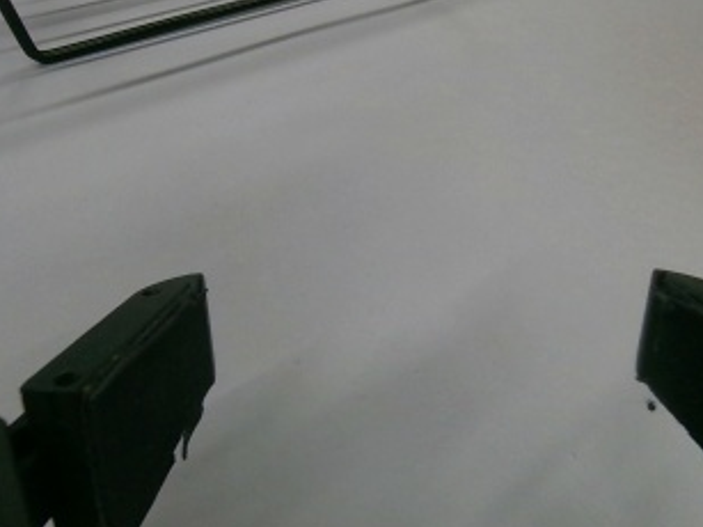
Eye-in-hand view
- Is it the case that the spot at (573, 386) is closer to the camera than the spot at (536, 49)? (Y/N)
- Y
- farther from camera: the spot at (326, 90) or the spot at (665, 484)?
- the spot at (326, 90)
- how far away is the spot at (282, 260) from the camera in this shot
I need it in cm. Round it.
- 14 centimetres
